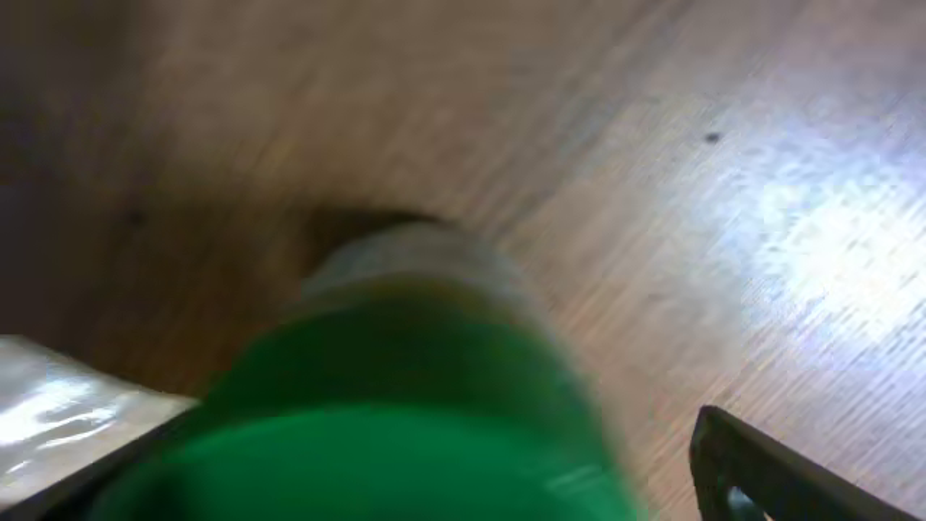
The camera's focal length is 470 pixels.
The TCP reaches the green-lidded jar after a tool-frame translation of 0.5 cm to the left, 4.2 cm up and 4.0 cm back.
